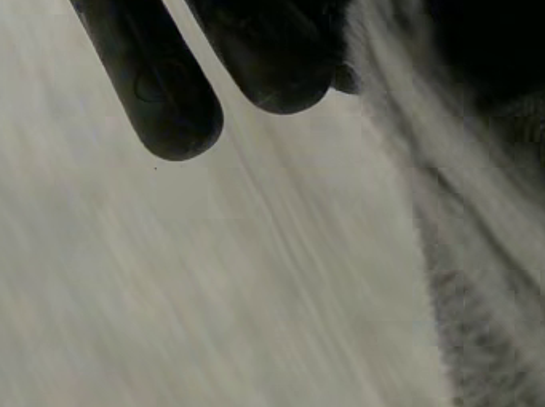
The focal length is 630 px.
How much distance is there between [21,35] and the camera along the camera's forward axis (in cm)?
54.9

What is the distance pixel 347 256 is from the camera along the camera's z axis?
1.924 ft

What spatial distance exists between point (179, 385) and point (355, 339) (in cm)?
15.6

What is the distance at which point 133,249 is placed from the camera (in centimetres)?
54.6

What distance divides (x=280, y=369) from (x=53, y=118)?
0.936 ft

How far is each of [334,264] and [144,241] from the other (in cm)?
16.8

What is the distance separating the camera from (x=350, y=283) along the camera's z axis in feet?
1.92

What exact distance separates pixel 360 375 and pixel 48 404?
253 millimetres

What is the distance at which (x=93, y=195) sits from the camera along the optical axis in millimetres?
544

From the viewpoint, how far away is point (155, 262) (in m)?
0.55

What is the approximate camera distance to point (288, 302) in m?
0.57

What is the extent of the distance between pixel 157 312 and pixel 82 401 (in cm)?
8.4

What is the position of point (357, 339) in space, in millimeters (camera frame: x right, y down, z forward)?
(78, 123, 577)

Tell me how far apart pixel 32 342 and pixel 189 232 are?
143 millimetres

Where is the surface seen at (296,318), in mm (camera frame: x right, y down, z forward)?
(23, 101, 568)

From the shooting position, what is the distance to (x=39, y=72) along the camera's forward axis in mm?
547

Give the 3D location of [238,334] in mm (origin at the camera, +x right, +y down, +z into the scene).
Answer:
(-27, 111, 555)

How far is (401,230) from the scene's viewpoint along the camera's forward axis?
0.60 metres
